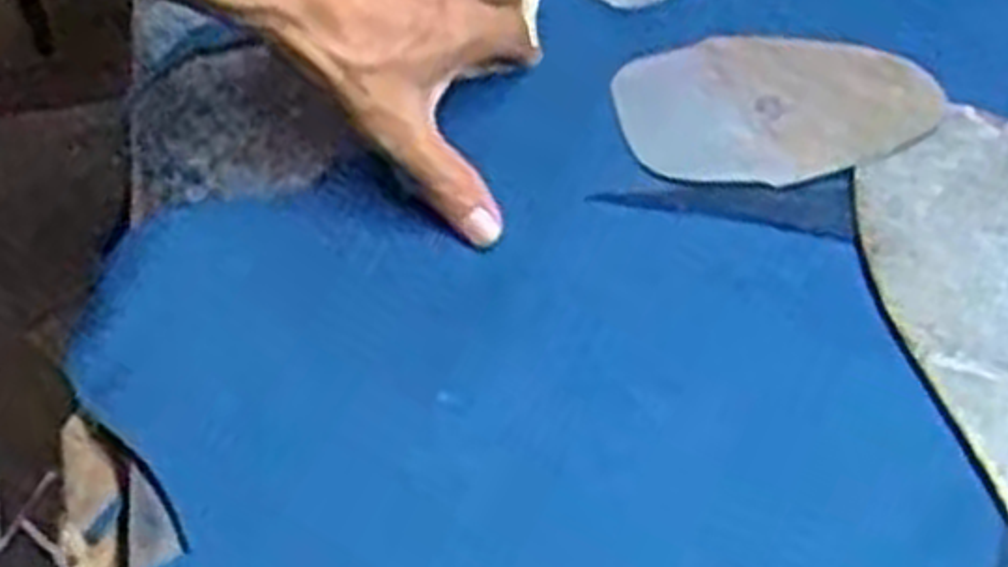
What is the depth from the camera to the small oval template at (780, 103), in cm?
66.0
